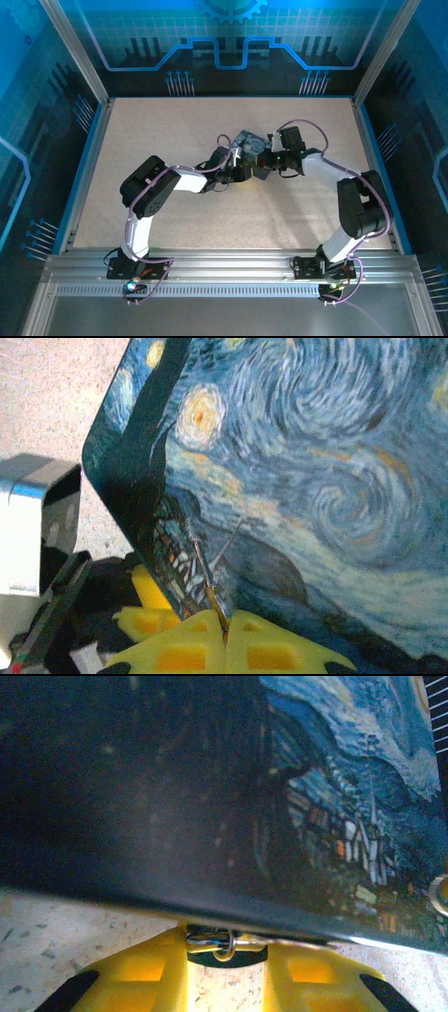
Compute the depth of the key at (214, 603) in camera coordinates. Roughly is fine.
100 mm
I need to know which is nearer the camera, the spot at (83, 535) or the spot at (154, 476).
The spot at (154, 476)
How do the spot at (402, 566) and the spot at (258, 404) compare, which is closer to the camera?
The spot at (402, 566)
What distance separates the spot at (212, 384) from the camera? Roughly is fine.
109 mm
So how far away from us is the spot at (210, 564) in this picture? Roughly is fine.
105 mm
